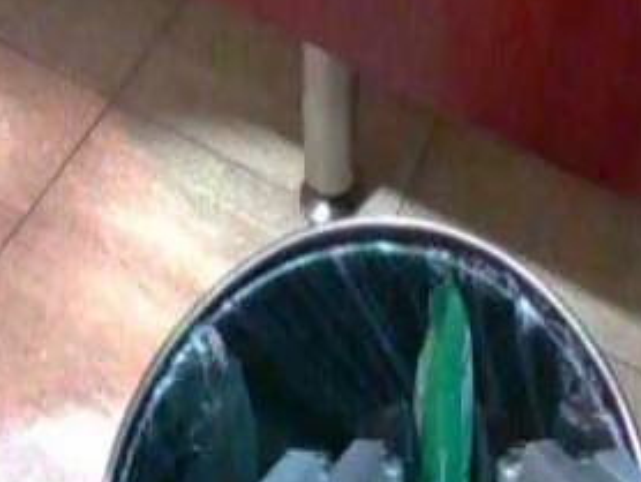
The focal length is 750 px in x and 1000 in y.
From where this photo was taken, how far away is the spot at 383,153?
728 mm
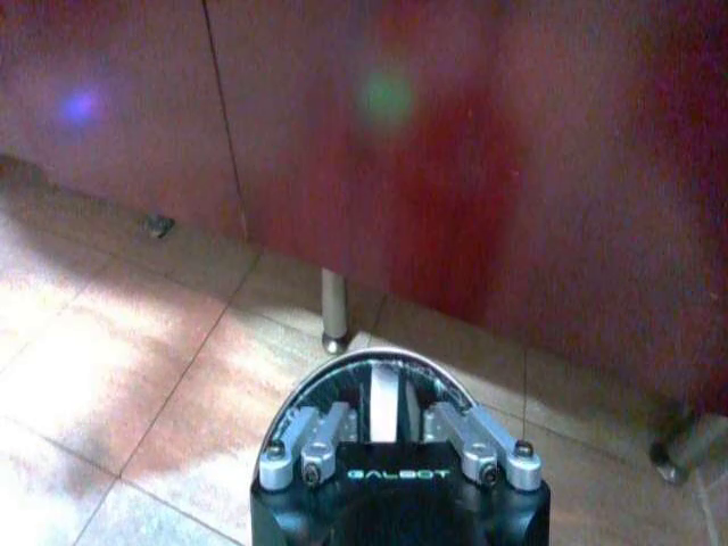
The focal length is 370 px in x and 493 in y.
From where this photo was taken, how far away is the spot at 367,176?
450 mm
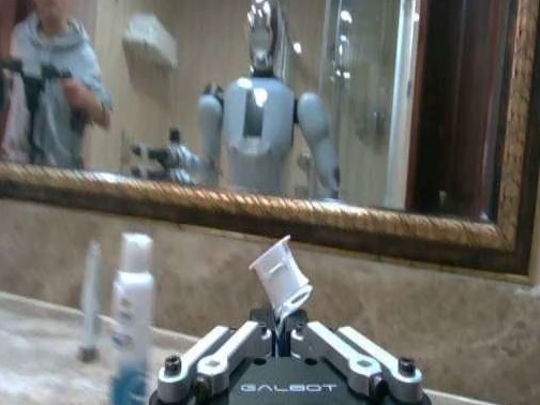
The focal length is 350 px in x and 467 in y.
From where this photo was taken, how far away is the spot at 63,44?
1695 mm
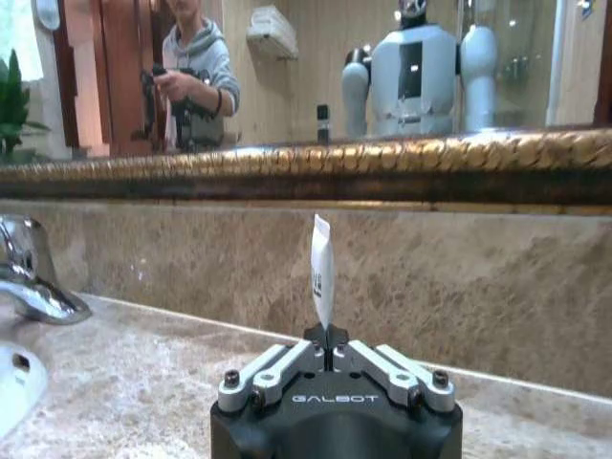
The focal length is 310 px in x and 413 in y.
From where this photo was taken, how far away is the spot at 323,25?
2786 mm
